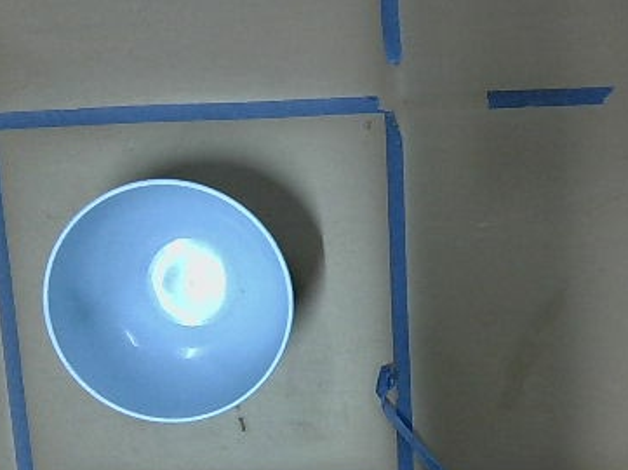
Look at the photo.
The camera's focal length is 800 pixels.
**Question:** What does the blue bowl located at (x=167, y=291) measure across?
(a) 14 cm (b) 4 cm (c) 7 cm
**Answer:** a

**Question:** How far away does the blue bowl located at (x=167, y=291) sit from the point where this was shot?
(a) 49 cm (b) 8 cm (c) 15 cm (d) 27 cm
**Answer:** a

